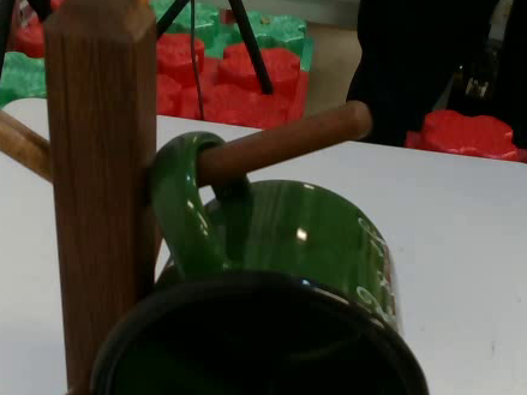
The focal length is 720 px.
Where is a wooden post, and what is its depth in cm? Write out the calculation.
Pixel: (101, 34)
Edges: (55, 187), (145, 184)
Size in pixels = sqrt((145 - 55)^2 + (187 - 184)^2) = 90 px
Actual size: about 2.2 cm
Distance from the camera = focal length * actual size / size in pixels = 720 * 2.2 / 90 = 17.6 cm
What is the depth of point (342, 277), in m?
0.19
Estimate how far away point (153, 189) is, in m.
0.19
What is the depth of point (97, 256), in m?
0.20
